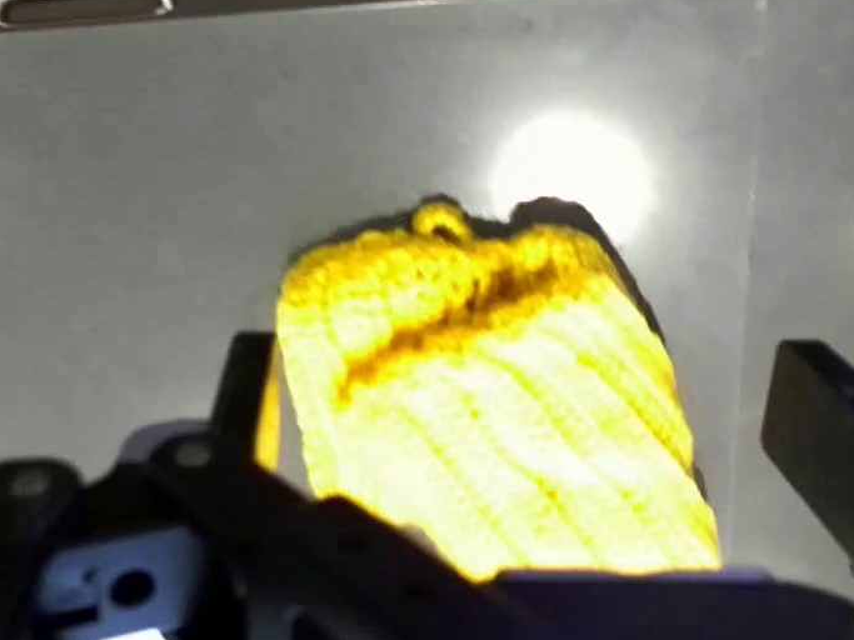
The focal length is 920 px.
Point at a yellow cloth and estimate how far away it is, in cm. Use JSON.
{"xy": [477, 358], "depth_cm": 35.0}
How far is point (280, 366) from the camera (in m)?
0.417
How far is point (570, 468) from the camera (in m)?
0.363
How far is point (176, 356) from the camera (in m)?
0.432
